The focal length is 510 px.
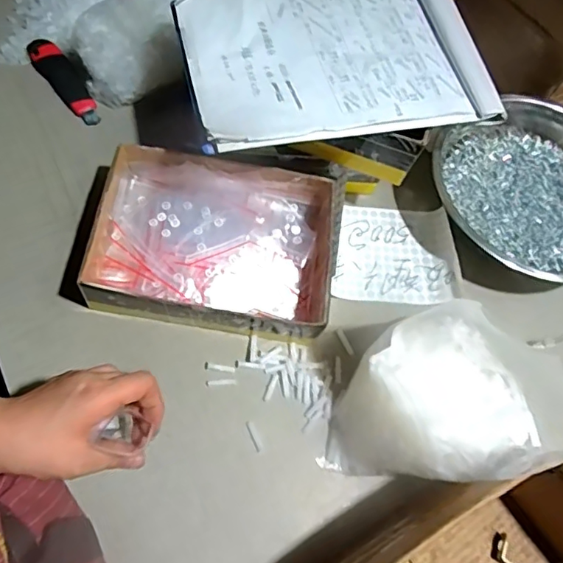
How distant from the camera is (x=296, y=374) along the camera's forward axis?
0.563m

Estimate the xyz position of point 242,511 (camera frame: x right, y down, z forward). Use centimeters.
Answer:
(-3.9, 21.8, 50.9)

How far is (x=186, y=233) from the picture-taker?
1.810 feet

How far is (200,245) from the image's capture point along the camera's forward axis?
0.550 m

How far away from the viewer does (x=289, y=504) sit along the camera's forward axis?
1.694ft

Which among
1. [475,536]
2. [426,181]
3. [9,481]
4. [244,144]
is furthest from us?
[426,181]

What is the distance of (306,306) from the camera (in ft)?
1.883

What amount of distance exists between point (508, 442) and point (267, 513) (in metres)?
0.229

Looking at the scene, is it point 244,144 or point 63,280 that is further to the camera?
point 63,280

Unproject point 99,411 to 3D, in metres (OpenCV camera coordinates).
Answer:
(-0.138, 0.098, 0.384)

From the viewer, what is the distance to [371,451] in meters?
0.513

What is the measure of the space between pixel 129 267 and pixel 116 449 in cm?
20.1

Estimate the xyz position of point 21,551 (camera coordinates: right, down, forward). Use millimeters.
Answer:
(-169, 174, 330)

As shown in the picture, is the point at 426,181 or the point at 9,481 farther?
the point at 426,181

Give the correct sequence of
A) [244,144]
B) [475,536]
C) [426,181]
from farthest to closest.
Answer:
[426,181] → [475,536] → [244,144]

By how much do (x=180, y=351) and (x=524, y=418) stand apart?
1.103 feet

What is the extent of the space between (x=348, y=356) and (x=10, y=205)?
459mm

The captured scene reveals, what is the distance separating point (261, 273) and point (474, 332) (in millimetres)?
219

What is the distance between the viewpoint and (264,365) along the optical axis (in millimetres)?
560

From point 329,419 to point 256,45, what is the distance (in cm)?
40.1

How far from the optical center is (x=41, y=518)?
363 millimetres

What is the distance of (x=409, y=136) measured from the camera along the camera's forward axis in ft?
1.700

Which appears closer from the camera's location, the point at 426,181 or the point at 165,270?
the point at 165,270
